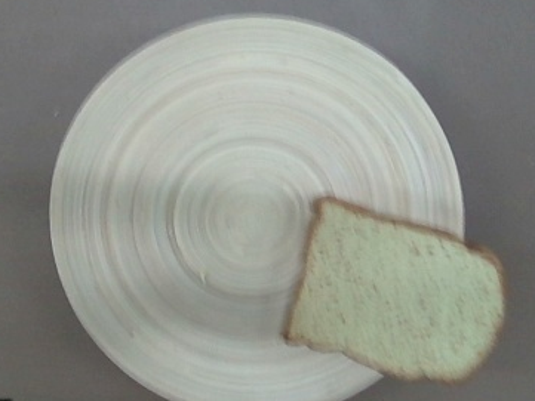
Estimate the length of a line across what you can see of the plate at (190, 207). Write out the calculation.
Physical size ≈ 30.6 cm
Opposite edges: (146, 388), (347, 36)
Size in pixels = sqrt((347 - 146)^2 + (388 - 36)^2) = 405 px
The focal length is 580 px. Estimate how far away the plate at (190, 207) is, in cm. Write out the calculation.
Depth = focal length * physical size / size in pixels = 580 * 30.6 / 405 = 43.8 cm
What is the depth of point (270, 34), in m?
0.40
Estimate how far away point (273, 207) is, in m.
0.44
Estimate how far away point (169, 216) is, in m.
0.45
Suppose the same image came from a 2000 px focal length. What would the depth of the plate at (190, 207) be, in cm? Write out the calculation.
Depth = focal length * physical size / size in pixels = 2000 * 30.6 / 405 = 151.1 cm
